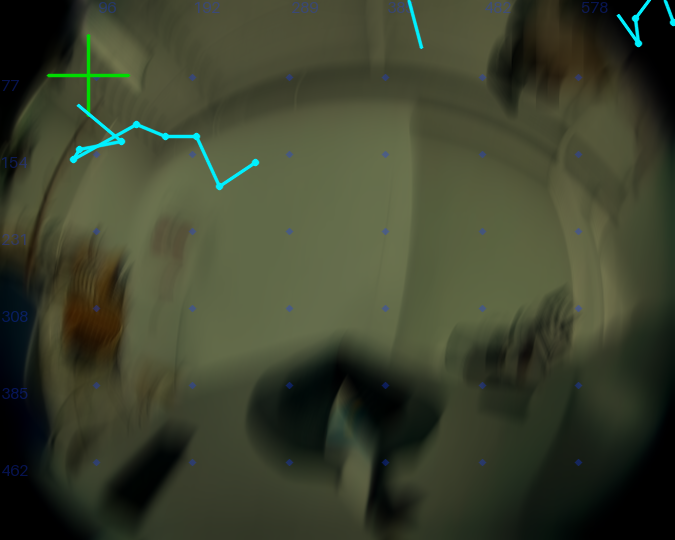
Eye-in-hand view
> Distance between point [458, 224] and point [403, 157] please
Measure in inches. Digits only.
17.5
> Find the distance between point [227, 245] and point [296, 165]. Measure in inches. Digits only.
21.8
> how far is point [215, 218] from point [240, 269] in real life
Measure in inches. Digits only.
16.1
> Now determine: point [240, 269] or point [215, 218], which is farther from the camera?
point [215, 218]
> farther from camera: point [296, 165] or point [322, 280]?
point [296, 165]
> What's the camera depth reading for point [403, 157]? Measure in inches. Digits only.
25.8
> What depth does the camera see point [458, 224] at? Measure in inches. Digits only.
27.8
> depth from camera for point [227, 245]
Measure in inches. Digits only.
28.0
